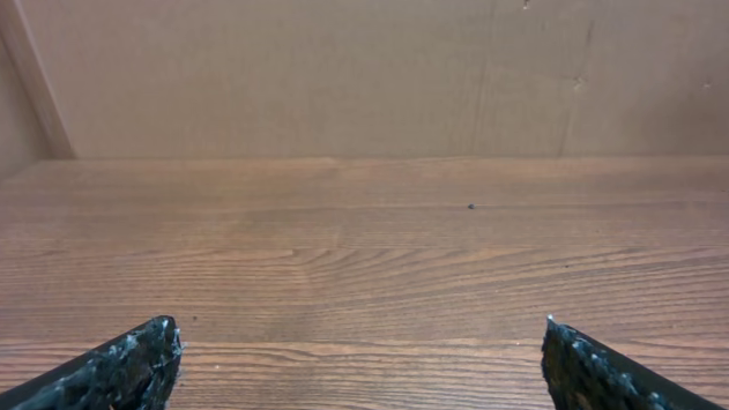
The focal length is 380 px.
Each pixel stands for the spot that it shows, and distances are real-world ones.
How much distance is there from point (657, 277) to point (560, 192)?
0.175 m

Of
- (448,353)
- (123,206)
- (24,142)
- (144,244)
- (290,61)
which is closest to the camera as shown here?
(448,353)

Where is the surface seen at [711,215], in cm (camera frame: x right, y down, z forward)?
(42.5, 1.3, 45.2)

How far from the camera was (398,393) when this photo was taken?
0.857 ft

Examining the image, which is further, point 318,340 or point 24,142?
point 24,142

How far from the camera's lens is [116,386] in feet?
0.236

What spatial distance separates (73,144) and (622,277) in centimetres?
81.0

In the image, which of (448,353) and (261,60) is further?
(261,60)

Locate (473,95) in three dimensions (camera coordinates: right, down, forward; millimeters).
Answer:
(168, -170, 578)

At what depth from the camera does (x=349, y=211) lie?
474mm

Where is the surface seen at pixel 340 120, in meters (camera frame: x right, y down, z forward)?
(-0.039, -0.135, 0.602)

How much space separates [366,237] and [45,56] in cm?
56.6

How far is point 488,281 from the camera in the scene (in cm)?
35.8

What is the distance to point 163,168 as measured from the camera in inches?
23.74

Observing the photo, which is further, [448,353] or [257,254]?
[257,254]

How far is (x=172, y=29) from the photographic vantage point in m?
0.542

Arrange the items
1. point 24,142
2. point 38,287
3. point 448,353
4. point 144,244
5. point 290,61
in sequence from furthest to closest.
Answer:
point 24,142 > point 290,61 > point 144,244 > point 38,287 > point 448,353

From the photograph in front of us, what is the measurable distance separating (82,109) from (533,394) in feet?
2.383

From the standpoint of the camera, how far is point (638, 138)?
23.75 inches

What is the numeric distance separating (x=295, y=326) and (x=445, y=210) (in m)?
0.243

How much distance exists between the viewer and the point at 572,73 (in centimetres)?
55.9

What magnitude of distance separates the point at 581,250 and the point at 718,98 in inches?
16.39

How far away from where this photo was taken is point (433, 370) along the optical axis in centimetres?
27.7
